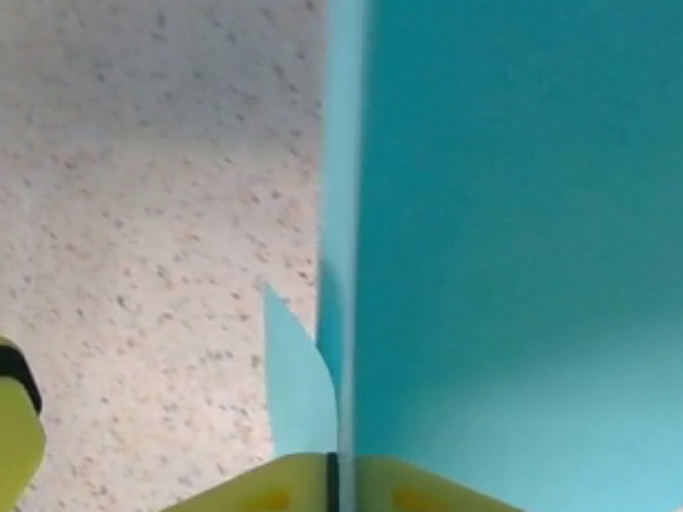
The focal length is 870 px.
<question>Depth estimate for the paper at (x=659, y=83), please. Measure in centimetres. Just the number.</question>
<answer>14.8</answer>
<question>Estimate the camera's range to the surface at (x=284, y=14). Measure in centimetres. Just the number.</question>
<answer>26.4</answer>
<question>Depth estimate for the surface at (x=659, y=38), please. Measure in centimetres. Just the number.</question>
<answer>14.7</answer>
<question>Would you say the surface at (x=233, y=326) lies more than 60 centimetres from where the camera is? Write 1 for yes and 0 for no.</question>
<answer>0</answer>
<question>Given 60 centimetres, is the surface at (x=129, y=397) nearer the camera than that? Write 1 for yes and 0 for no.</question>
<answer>1</answer>
